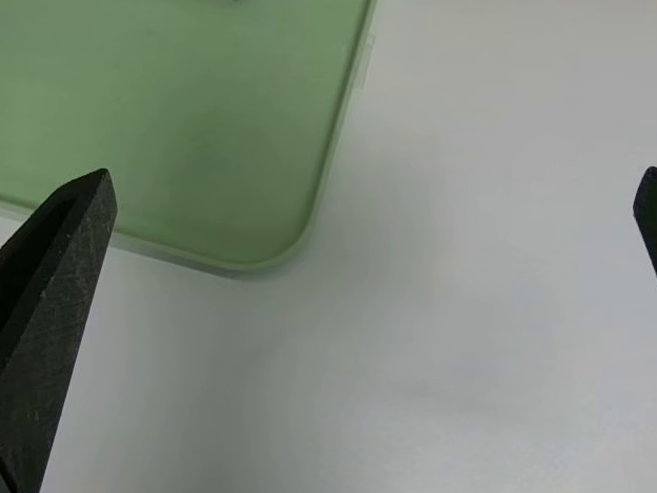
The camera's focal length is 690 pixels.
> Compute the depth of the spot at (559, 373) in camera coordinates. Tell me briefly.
Estimated at 0.318 meters.
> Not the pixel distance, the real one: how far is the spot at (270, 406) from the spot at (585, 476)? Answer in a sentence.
They're about 0.145 meters apart.
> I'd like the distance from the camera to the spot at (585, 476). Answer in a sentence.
That's 0.309 meters.
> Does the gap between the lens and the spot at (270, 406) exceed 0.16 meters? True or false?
True.
